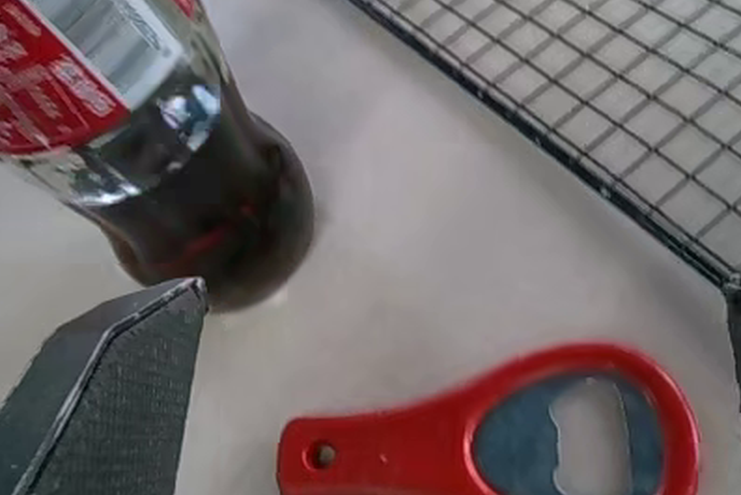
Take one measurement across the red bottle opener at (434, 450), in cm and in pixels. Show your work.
True span ≈ 9.1 cm
Endpoints: (279, 450), (699, 450)
Span in the image = 699 − 279 = 420 px
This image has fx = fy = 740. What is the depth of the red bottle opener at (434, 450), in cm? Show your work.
Depth = focal length × true span ÷ span in the image = 740 × 9.1 ÷ 420 = 16.0 cm
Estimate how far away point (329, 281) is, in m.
0.200
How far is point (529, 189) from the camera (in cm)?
19.5
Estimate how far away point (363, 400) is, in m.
0.176
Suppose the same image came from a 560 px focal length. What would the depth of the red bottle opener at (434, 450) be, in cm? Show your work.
Depth = focal length × true span ÷ span in the image = 560 × 9.1 ÷ 420 = 12.1 cm
